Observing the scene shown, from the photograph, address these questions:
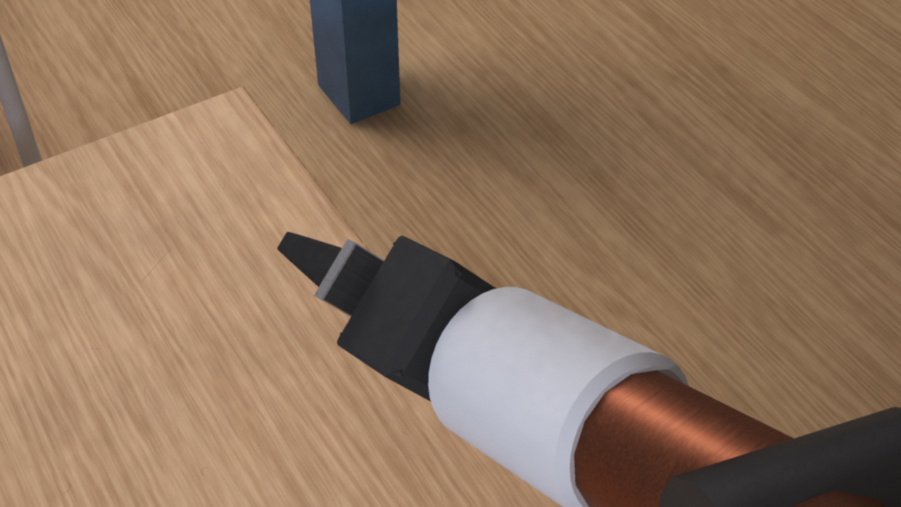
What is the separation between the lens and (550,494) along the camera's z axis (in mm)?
355

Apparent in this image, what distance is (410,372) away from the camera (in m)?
0.39

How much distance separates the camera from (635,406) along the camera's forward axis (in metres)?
0.33

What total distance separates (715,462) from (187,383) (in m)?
0.47

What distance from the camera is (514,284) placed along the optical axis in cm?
177.8

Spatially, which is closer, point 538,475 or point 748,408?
point 538,475

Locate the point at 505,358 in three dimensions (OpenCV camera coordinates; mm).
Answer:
(16, 31, 366)

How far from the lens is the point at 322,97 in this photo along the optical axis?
2.05 meters

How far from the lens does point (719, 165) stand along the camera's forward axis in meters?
1.94

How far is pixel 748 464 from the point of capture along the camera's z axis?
0.953 ft

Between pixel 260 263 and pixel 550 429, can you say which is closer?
pixel 550 429

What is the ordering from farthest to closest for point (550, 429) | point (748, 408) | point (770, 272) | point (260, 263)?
point (770, 272)
point (748, 408)
point (260, 263)
point (550, 429)

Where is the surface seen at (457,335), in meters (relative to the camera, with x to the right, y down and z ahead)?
(0.002, 0.026, 0.385)

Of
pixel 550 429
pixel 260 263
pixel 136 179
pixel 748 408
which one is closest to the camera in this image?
pixel 550 429

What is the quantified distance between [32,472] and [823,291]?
4.375 ft

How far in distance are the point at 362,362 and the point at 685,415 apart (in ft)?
1.38

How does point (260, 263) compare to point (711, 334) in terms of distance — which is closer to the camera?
point (260, 263)

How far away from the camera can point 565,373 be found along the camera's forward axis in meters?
0.35

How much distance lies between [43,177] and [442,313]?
20.57 inches

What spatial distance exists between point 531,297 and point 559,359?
0.04 m

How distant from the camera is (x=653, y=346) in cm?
170.2

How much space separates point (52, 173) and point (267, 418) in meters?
0.26

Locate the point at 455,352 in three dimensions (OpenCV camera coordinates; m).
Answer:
(0.002, 0.031, 0.382)
